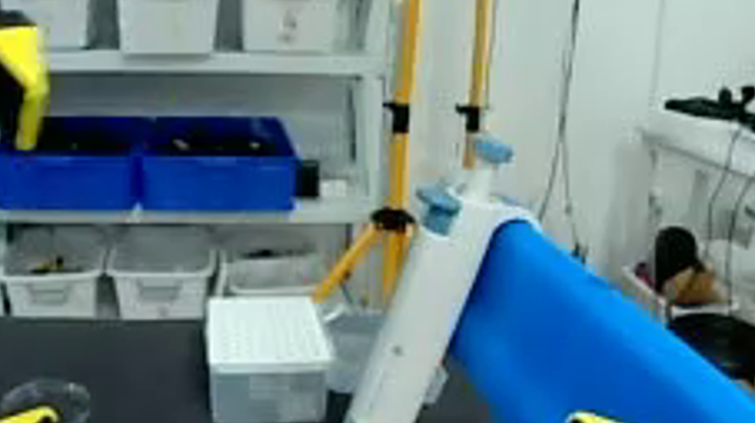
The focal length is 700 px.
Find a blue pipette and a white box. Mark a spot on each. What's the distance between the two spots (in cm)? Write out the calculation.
Blue pipette: pixel (404, 344), depth ≈ 30.4 cm
White box: pixel (274, 364), depth ≈ 57.1 cm
Gap across the image ≈ 11.0 cm
Depth gap = 57.1 - 30.4 = 26.7 cm
Distance = sqrt(gap across the image^2 + depth gap^2) = sqrt(11.0^2 + 26.7^2) = 28.9 cm
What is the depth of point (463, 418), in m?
0.599
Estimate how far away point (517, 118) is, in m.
2.542
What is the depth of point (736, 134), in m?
1.906
